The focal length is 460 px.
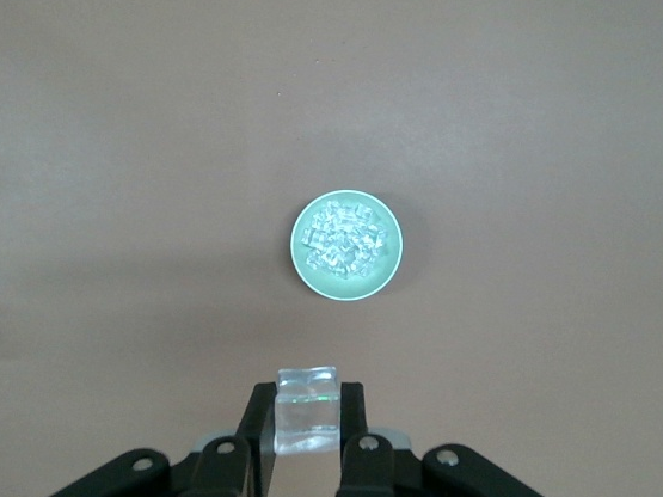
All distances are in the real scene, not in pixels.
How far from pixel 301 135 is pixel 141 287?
0.293 meters

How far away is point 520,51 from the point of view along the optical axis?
0.575m

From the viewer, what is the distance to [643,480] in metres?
0.651

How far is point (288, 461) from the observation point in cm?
65.1

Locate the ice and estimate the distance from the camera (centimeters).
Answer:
(344, 241), 58.4 centimeters

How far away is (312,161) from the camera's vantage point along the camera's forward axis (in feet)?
1.958

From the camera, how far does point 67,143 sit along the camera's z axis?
59.7cm

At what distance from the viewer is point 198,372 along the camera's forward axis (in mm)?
635

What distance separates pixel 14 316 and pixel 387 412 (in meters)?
0.524

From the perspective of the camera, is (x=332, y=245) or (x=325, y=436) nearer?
(x=325, y=436)

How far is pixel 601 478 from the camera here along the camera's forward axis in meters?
0.651

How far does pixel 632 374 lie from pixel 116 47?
812mm

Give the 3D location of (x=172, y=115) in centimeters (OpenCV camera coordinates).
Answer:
(-20.4, -17.1, 59.1)

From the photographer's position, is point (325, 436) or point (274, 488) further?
point (274, 488)

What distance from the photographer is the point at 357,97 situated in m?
0.585

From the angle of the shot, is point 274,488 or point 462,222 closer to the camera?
point 462,222

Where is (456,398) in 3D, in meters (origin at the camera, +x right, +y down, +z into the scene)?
(0.173, 0.207, 0.637)

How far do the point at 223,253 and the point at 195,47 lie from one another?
266mm
